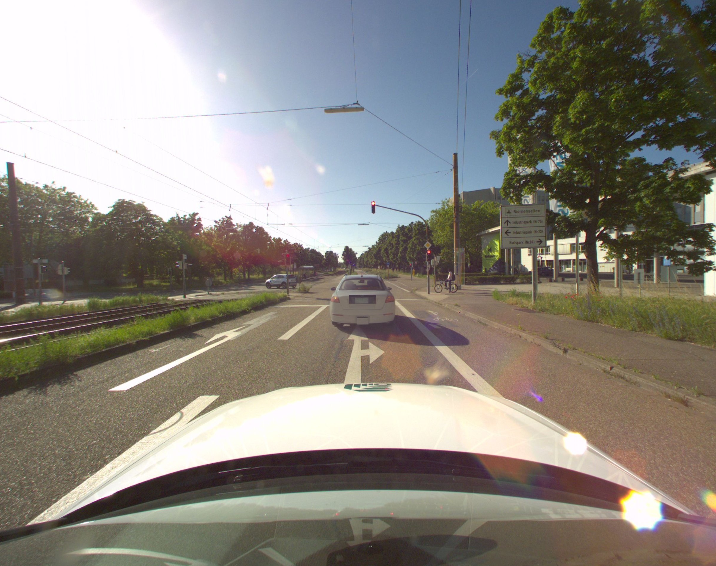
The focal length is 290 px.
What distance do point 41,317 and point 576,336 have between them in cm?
1808

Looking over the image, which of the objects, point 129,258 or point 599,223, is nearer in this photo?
point 599,223

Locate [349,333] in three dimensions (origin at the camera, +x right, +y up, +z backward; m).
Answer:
(-0.22, -1.28, -7.53)

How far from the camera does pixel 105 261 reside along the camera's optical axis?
37.4 meters

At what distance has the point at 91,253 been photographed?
124 ft

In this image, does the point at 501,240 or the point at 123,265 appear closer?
the point at 501,240

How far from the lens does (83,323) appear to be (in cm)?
1041

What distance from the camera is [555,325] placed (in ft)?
24.6

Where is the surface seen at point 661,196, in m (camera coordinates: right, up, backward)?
(11.27, 3.16, -10.32)

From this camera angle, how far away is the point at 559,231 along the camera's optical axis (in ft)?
43.3

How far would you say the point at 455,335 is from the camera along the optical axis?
22.8ft

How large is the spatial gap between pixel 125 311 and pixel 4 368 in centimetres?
1204

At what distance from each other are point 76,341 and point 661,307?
1205 centimetres

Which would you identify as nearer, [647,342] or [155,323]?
[647,342]

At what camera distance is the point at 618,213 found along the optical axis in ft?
38.8

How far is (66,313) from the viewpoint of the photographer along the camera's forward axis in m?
12.6

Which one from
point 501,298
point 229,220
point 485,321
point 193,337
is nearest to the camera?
point 193,337

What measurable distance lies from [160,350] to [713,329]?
11.2 metres

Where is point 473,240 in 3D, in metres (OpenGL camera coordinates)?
(24.46, 8.87, -59.87)

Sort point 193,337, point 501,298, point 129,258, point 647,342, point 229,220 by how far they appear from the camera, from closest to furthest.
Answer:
point 647,342 → point 193,337 → point 501,298 → point 129,258 → point 229,220

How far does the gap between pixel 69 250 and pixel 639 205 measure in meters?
63.0

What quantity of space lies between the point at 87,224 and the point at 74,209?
4540 millimetres

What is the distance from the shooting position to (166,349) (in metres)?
6.20
